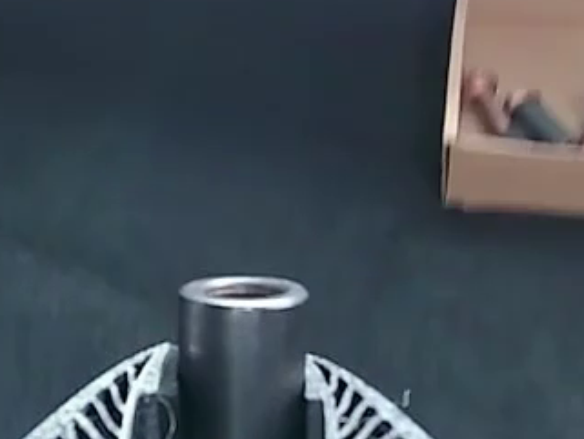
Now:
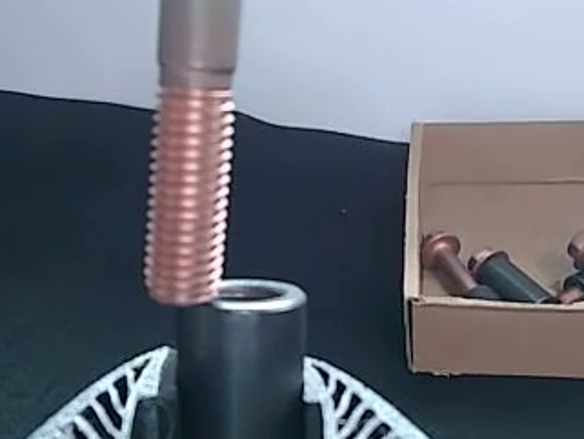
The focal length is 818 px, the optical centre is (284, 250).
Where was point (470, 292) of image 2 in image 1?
[503, 132]
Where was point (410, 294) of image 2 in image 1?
[448, 135]
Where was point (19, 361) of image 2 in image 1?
[100, 180]
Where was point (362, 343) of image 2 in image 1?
[402, 175]
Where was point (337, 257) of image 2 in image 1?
[382, 91]
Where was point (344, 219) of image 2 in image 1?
[391, 52]
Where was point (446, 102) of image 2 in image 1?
out of view
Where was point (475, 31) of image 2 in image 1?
out of view
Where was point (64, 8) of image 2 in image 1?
out of view
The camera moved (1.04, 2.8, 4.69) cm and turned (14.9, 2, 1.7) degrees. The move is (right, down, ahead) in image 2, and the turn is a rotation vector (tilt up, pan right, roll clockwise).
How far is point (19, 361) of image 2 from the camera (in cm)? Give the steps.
Same point in image 1: (100, 180)
Lens distortion: small
Corrected for the turn = (100, 180) rotated by (-14.9, -2, -1.7) degrees = (68, 401)
Disparity in x = 68 - 19 = 49 px
Pixels from centre = 68 - 284 = -216 px
Depth = (focal length * move right - pixels from centre * move ahead) / disparity = (818 * 1.04 - (-216) * 4.69) / 49 = (850.72 - (-1013.04)) / 49 = 1863.76 / 49 = 38.0 cm
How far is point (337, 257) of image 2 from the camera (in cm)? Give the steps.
Same point in image 1: (382, 91)
Lens distortion: small
Corrected for the turn = (382, 91) rotated by (-14.9, -2, -1.7) degrees = (350, 304)
Disparity in y = 304 - 257 = 47 px
Pixels from centre = 304 - 250 = 54 px
Depth = (focal length * move down - pixels from centre * move ahead) / disparity = (818 * 2.8 - 54 * 4.69) / 47 = (2290.4 - 253.26) / 47 = 2037.14 / 47 = 43.3 cm
